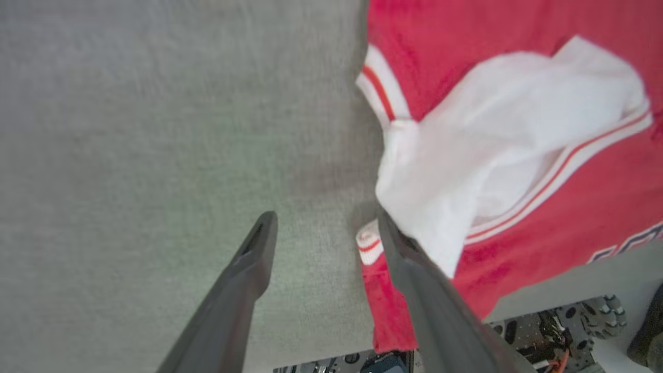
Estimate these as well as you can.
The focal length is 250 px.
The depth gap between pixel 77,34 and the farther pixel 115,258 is 29 mm.
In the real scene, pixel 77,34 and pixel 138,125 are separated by 52 mm, point to point.
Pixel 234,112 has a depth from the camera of 124 mm.
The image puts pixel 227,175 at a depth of 132 mm.
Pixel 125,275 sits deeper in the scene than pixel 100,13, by 35 mm.
